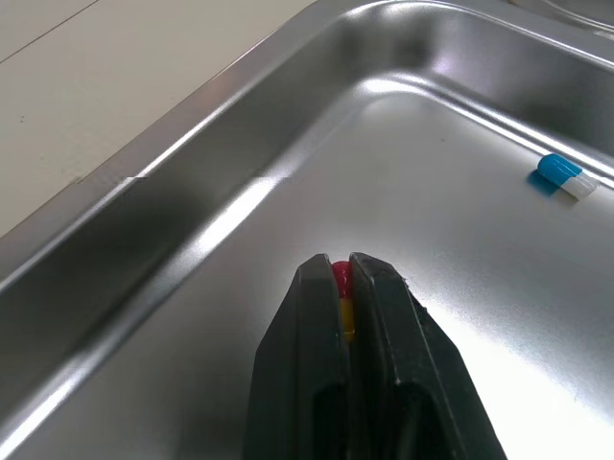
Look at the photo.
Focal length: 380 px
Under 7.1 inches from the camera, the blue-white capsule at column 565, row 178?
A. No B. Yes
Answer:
B.
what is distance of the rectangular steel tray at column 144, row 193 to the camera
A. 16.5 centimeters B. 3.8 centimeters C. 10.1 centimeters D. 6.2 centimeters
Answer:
C.
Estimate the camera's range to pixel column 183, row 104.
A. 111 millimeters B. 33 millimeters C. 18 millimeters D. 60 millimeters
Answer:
A.
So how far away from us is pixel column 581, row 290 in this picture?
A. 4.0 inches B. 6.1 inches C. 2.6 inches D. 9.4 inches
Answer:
A.
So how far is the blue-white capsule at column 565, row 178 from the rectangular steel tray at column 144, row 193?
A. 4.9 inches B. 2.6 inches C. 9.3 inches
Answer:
A.
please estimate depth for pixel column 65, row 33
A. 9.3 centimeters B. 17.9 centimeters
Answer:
B.
